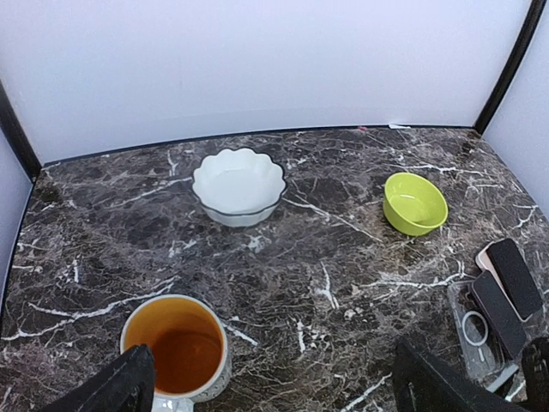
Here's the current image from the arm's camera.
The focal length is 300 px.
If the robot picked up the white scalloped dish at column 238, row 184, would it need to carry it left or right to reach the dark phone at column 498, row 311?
right
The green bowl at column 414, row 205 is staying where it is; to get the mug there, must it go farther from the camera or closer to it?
farther
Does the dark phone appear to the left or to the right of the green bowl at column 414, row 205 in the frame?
right
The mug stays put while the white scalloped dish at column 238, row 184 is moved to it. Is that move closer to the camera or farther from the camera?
closer
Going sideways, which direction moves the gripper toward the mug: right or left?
left
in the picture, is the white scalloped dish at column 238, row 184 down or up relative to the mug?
up
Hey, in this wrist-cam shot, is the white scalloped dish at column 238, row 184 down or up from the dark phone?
up
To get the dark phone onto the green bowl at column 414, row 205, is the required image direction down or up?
up
